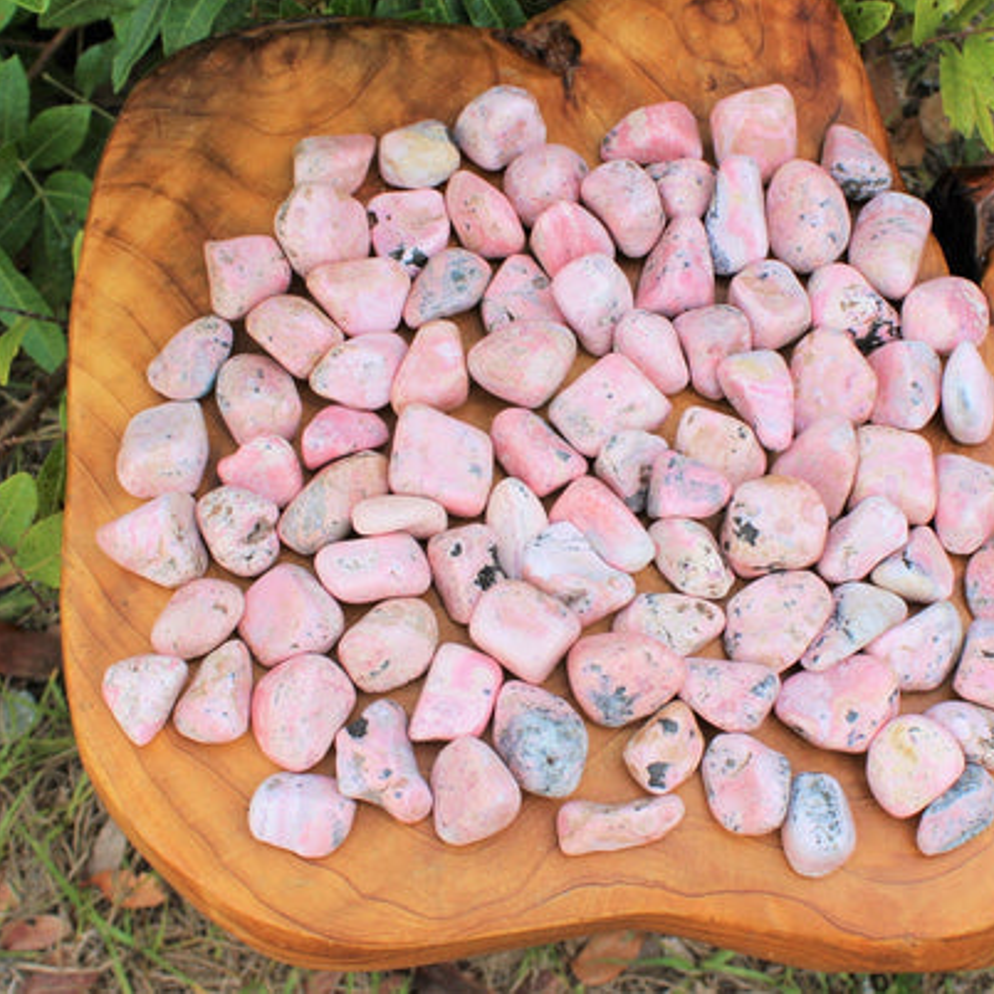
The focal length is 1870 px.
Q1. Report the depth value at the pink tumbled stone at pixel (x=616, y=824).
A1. 46.1 cm.

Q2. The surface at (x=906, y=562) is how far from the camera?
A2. 49.8 cm.

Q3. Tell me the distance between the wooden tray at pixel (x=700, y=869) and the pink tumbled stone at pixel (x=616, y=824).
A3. 2.6 cm.

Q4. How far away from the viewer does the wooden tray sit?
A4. 46.9 cm.

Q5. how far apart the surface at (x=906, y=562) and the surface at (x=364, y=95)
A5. 19.7 cm.

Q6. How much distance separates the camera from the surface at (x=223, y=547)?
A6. 48.3 cm.

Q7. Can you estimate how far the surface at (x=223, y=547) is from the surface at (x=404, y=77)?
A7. 14.3 cm.

